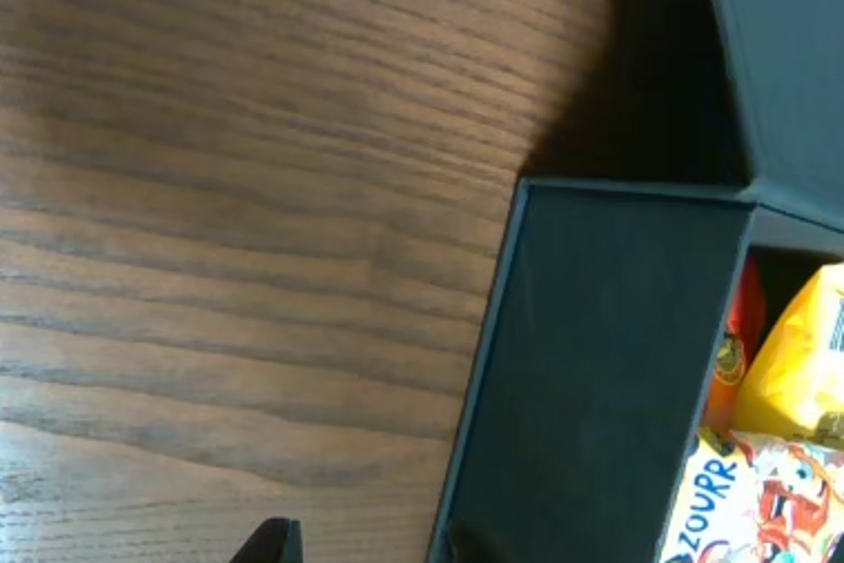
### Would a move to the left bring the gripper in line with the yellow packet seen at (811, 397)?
no

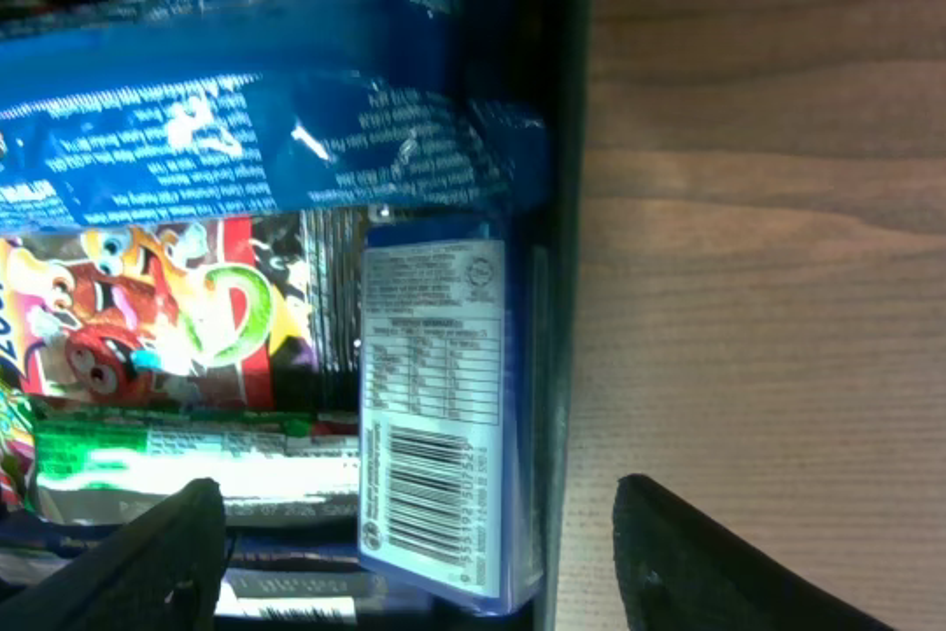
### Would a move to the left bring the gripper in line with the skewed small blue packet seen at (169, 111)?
yes

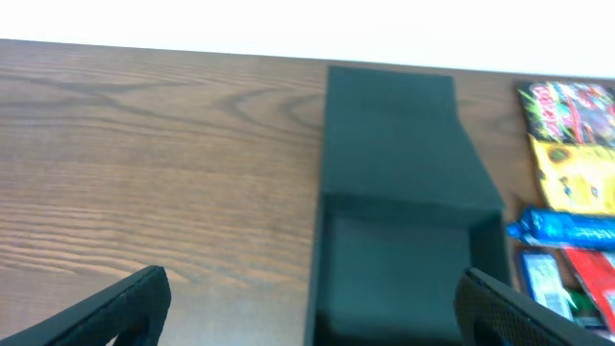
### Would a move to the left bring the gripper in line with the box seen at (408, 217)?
no

